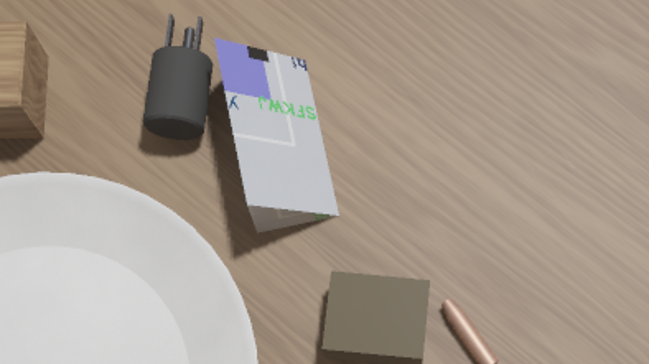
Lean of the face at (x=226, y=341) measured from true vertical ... 67°
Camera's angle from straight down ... 19°
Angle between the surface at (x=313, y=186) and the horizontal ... 48°
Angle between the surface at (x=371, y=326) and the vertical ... 90°
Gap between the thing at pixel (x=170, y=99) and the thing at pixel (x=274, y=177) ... 0.4 cm
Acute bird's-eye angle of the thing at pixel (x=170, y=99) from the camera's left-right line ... 84°
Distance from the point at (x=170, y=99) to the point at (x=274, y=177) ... 5.6 cm
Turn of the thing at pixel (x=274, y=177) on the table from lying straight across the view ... 78°
